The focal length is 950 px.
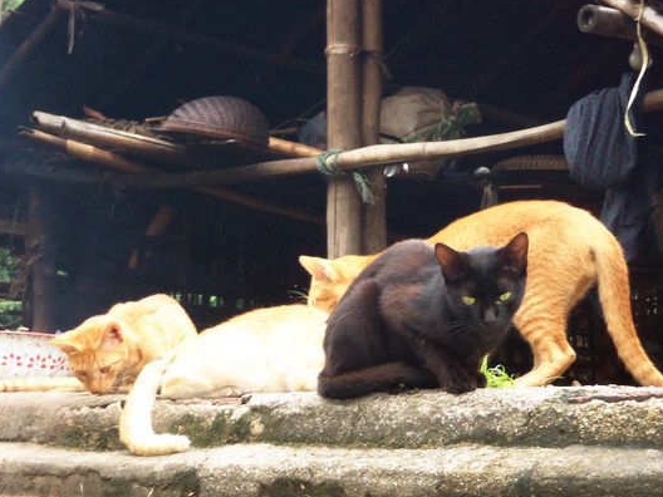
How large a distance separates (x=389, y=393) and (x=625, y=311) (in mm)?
1564

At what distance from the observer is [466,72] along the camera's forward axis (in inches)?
312

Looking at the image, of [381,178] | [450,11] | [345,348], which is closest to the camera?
[345,348]

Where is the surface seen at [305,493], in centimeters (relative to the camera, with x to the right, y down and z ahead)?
(-8, 73, 287)

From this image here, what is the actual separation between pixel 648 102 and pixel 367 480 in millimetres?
2894

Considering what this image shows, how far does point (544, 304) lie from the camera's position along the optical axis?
14.0ft

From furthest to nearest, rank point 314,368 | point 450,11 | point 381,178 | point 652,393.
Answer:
point 450,11 → point 381,178 → point 314,368 → point 652,393

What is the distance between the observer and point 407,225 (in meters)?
8.23

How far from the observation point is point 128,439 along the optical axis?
340 cm

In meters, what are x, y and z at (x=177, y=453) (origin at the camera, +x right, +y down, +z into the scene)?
(-0.53, 0.71, 3.33)

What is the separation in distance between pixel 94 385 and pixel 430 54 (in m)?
4.44

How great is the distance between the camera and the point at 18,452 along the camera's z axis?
380 centimetres

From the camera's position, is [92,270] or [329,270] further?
[92,270]

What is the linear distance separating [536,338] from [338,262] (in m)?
1.18

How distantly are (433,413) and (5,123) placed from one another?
5.98 m

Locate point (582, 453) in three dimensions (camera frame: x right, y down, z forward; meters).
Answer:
(0.65, 0.53, 2.44)

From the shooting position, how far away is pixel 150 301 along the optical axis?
5227 mm

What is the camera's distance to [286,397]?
330cm

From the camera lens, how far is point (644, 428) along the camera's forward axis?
2.38m

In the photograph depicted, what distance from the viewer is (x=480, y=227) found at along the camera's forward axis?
4620 millimetres

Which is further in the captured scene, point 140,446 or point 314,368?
point 314,368

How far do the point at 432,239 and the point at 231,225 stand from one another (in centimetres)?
389

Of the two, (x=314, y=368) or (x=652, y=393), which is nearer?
(x=652, y=393)
